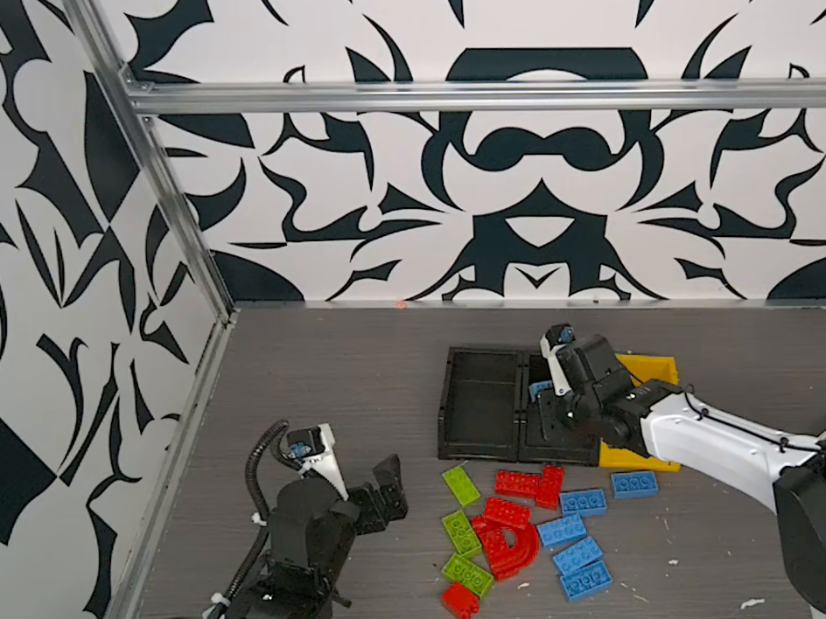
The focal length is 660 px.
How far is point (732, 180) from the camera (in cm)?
109.8
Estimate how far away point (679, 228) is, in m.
1.186
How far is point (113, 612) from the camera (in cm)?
92.3
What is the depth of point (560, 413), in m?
0.855
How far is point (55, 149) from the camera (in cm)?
83.3
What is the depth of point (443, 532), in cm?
93.6
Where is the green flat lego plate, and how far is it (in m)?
(457, 479), 0.998 m
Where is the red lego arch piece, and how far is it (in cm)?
(510, 540), 93.3 cm
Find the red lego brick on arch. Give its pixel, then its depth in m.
(500, 509), 0.934 m
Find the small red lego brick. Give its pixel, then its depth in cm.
(460, 601), 87.5 cm
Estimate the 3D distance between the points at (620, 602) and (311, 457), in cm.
45.9
